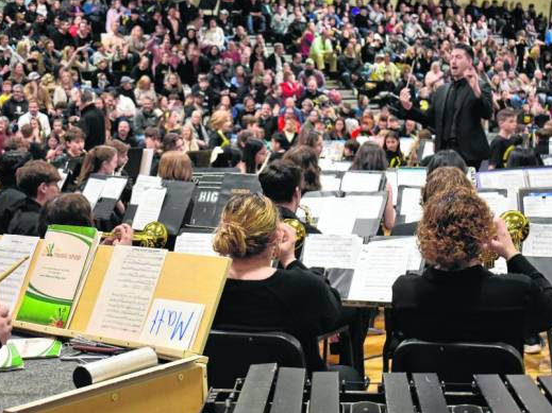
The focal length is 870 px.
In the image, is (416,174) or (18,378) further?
(416,174)

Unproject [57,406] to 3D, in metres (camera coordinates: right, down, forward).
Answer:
(-0.58, 0.54, 2.35)

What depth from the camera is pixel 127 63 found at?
1619 cm

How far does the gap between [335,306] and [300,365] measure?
0.34m

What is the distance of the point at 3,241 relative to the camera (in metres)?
3.62

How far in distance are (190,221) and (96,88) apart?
369 inches

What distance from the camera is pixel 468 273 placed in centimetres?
301

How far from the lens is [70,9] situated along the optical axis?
677 inches

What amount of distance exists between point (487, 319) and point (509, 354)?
0.17 metres

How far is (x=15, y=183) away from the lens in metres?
6.21

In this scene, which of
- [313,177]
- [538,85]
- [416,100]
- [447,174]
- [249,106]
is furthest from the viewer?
[538,85]

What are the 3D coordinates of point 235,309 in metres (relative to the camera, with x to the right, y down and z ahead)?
(-0.14, 0.37, 3.14)

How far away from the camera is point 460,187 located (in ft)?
10.7

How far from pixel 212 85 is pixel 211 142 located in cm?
555

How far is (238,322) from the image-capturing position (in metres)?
3.13

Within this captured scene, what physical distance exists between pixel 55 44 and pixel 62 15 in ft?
3.53

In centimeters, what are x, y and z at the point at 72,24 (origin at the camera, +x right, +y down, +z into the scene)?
(-382, -342, 1651)

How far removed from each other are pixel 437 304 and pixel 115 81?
43.8 feet

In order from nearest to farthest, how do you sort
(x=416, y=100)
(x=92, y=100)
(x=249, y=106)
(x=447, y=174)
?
(x=447, y=174)
(x=92, y=100)
(x=249, y=106)
(x=416, y=100)

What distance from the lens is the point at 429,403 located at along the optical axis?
2104 millimetres

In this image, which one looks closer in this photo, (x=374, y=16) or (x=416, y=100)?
(x=416, y=100)

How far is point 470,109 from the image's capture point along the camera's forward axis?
7060 millimetres
